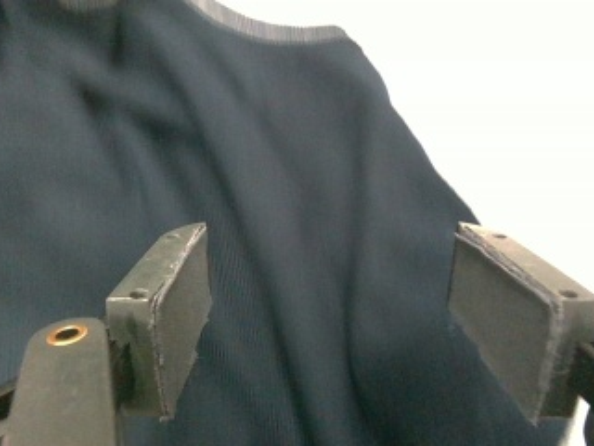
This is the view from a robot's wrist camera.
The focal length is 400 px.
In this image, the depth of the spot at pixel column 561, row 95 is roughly 23.4 centimetres.
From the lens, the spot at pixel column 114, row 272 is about 18.0 centimetres away.
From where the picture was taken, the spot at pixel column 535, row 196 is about 19.9 centimetres away.
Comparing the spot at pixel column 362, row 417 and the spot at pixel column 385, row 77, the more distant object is the spot at pixel column 385, row 77.
